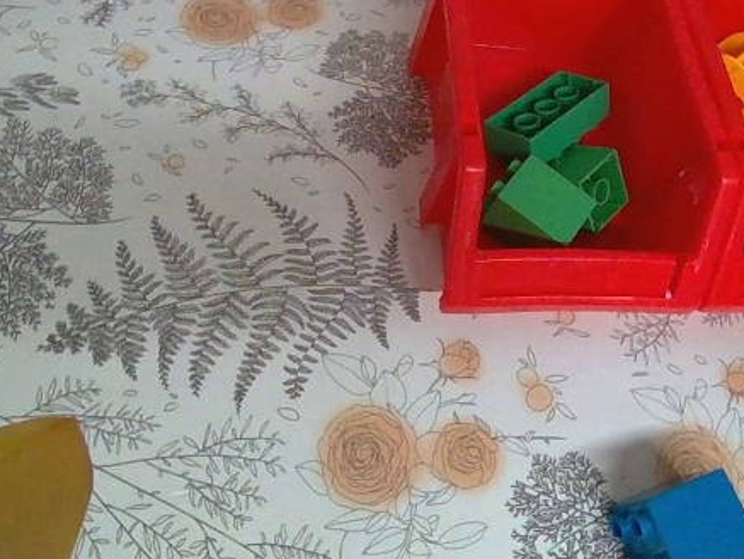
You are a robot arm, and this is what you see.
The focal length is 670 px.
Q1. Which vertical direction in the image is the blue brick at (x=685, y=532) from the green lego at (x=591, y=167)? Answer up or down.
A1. Down.

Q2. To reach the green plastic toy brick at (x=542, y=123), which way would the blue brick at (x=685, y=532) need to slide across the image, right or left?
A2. Left.

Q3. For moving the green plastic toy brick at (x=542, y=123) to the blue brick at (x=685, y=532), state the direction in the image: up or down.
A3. Down.

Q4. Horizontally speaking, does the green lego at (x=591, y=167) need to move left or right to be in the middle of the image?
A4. Left.

